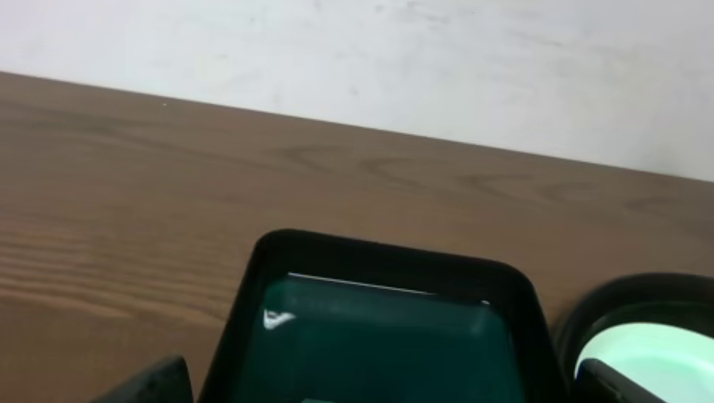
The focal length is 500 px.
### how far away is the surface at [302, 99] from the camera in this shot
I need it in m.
Roughly 0.597 m from the viewpoint.

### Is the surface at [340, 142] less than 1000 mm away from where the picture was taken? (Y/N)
Y

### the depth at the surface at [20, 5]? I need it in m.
It's about 0.541 m away.

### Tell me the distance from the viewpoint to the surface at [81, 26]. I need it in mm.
Roughly 554 mm.

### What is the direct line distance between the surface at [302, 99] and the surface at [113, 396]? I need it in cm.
Just about 54.4 cm.

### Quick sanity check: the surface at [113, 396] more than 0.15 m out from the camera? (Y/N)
N

